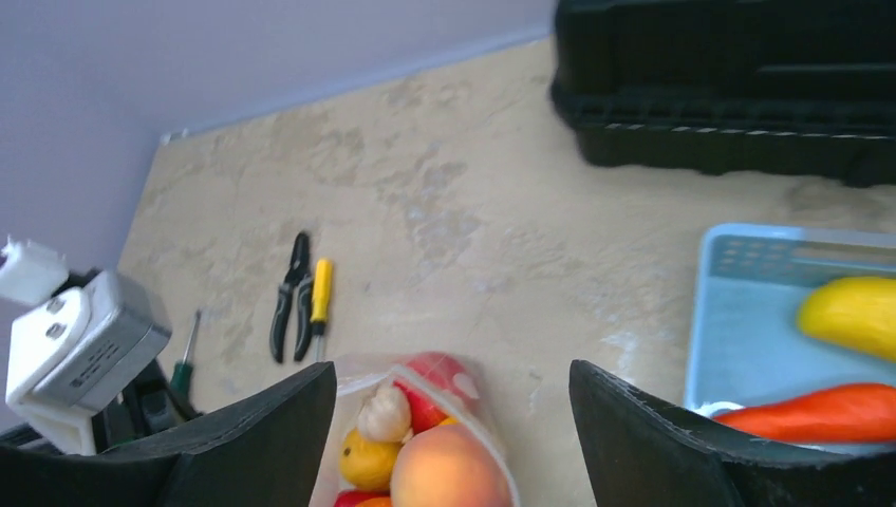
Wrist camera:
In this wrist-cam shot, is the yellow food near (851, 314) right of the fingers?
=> Yes
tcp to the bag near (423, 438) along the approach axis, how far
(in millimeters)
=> 57 millimeters
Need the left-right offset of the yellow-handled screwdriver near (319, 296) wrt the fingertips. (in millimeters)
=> 159 millimeters to the left
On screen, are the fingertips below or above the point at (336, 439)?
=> Above
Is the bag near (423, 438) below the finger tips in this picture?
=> Yes
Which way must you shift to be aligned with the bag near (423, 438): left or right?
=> Left
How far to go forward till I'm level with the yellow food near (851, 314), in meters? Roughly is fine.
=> 0.14 meters
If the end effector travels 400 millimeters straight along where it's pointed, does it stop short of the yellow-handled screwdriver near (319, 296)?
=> No
